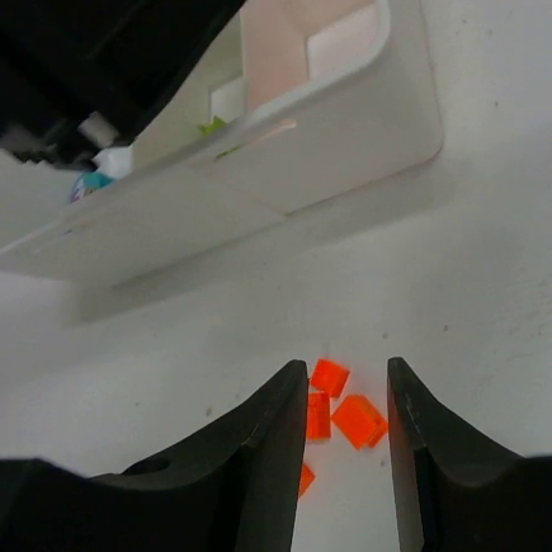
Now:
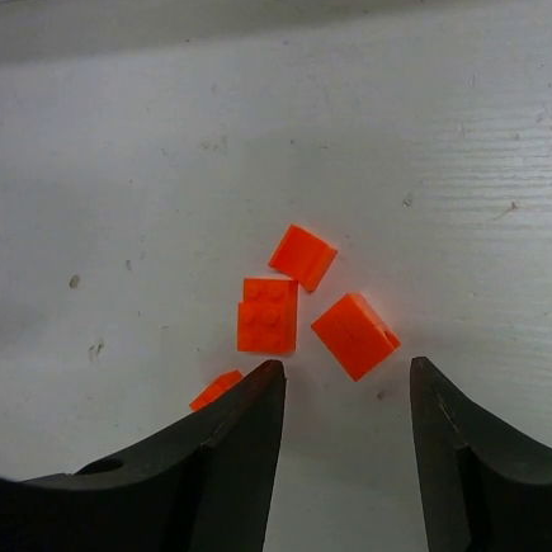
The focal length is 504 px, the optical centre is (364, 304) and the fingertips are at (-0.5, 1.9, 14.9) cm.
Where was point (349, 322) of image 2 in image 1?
[351, 411]
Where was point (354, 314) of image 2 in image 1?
[354, 406]
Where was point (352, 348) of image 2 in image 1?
[353, 428]
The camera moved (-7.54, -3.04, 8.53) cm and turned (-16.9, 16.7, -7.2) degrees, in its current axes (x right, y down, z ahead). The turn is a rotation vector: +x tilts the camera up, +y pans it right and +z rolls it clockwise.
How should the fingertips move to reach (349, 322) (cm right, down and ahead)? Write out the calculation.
Match in image 1: (351, 411)
Lens distortion: small
With the camera's turn undone = (351, 411) rotated by (16.9, -16.7, 7.2) degrees = (195, 249)
Shift in x = 195 - 349 = -154 px
Pixels from centre = 195 - 364 = -169 px
Depth = (focal length · move right - pixels from centre · move ahead) / shift = (504 · (-7.54) - (-169) · 8.53) / (-154) = (-3800.16 - (-1441.57)) / (-154) = -2358.59 / (-154) = 15.3 cm
Right of the camera = (x - centre x) · depth / focal length = (349 - 364) · 15.3 / 504 = -0.5 cm
Down from the camera = (y - centre y) · depth / focal length = (322 - 304) · 15.3 / 504 = 0.5 cm
Offset = (right, down, depth) - fingertips = (-0.5, 0.5, 15.3) - (-0.5, 1.9, 14.9) = (0.0, -1.4, 0.4) cm
Would the fingertips close on that exact spot? maybe
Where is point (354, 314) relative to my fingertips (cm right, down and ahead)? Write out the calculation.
Match in image 1: (354, 406)
Lens distortion: small
With the camera's turn undone = (354, 406) rotated by (16.9, -16.7, 7.2) degrees = (199, 245)
Shift in x = 199 - 354 = -155 px
Pixels from centre = 199 - 364 = -165 px
Depth = (focal length · move right - pixels from centre · move ahead) / shift = (504 · (-7.54) - (-165) · 8.53) / (-155) = (-3800.16 - (-1407.45)) / (-155) = -2392.71 / (-155) = 15.4 cm
Right of the camera = (x - centre x) · depth / focal length = (354 - 364) · 15.4 / 504 = -0.3 cm
Down from the camera = (y - centre y) · depth / focal length = (314 - 304) · 15.4 / 504 = 0.3 cm
Offset = (right, down, depth) - fingertips = (-0.3, 0.3, 15.4) - (-0.5, 1.9, 14.9) = (0.2, -1.6, 0.5) cm
Would the fingertips close on that exact spot? no
